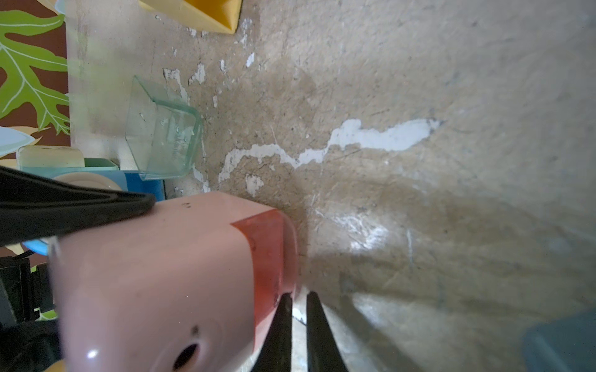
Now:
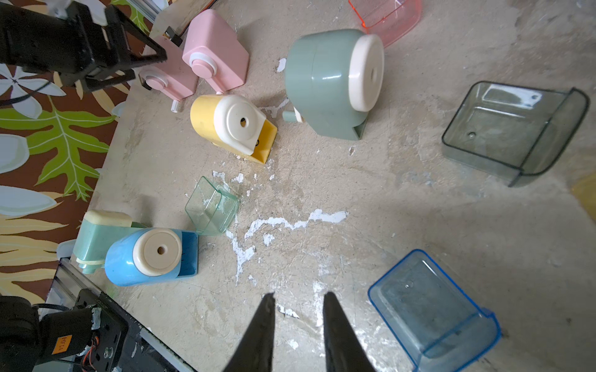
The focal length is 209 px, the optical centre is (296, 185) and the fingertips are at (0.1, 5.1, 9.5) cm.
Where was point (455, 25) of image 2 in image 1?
out of view
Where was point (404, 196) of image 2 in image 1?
out of view
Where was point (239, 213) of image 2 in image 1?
[206, 139]
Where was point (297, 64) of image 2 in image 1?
out of view
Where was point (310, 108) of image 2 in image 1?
out of view
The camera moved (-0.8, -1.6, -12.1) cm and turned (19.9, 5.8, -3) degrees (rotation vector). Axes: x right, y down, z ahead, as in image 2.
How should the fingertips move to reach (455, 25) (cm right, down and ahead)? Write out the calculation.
Match in image 1: out of view, so can't triangulate
Estimated depth ≈ 19.4 cm
Right of the camera ≈ 14.8 cm
Down from the camera ≈ -13.9 cm
From the fingertips = (right, down, depth) - fingertips = (14.8, -13.9, 19.4) - (0.1, 5.1, 9.5) = (14.7, -19.0, 9.9) cm
Between the fingers? no
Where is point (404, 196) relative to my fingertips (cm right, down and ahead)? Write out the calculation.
Match in image 1: out of view, so can't triangulate
Estimated depth ≈ 18.0 cm
Right of the camera = (x - centre x) · depth / focal length = (404 - 296) · 18.0 / 209 = 9.3 cm
Down from the camera = (y - centre y) · depth / focal length = (196 - 185) · 18.0 / 209 = 0.9 cm
From the fingertips = (right, down, depth) - fingertips = (9.3, 0.9, 18.0) - (0.1, 5.1, 9.5) = (9.2, -4.2, 8.5) cm
Between the fingers? no
